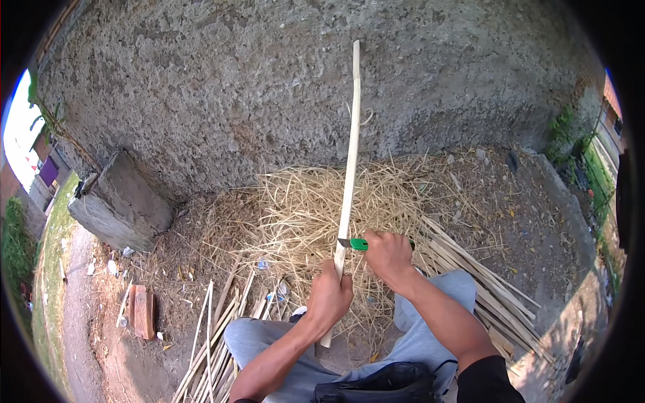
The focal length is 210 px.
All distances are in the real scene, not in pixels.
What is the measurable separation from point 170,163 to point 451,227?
146.8 cm

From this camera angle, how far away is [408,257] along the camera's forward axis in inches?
13.76

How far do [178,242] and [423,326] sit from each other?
1.172 meters

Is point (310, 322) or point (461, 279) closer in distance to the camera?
point (310, 322)

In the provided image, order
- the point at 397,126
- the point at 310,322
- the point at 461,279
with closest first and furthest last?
the point at 310,322 → the point at 461,279 → the point at 397,126

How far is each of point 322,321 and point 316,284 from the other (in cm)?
6.6

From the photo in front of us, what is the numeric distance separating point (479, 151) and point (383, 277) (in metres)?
1.257

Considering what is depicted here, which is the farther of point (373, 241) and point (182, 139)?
point (182, 139)

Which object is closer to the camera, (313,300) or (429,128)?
(313,300)

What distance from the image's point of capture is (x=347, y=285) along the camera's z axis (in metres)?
0.333

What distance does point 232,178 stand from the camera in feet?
3.411

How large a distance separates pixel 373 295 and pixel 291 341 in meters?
0.551

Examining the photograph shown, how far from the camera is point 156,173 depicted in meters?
0.873

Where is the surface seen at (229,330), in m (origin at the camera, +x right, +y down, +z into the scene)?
(-0.184, 0.275, 0.355)

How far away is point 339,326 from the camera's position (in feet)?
2.362

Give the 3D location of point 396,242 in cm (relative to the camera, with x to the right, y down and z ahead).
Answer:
(14.4, 7.2, 34.6)

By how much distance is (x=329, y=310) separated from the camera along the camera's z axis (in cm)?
29.9

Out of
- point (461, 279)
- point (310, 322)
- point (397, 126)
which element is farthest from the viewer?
point (397, 126)

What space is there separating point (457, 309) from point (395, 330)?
1.737 ft

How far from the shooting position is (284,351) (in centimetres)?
28.0

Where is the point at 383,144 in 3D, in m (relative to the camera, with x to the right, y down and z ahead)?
(0.351, -0.296, 1.013)

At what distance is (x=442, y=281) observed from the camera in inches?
14.14

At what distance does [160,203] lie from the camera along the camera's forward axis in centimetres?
98.6
